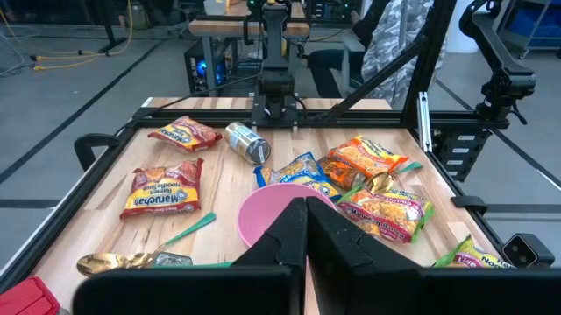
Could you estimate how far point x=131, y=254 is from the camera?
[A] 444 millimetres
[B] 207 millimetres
[A]
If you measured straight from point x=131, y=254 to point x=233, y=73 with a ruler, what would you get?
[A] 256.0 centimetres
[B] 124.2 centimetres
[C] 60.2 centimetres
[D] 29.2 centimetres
[A]
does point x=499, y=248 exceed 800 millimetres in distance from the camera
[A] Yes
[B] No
[B]
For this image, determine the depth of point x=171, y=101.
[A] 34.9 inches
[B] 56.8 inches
[A]
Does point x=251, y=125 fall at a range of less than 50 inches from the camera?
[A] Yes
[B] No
[A]
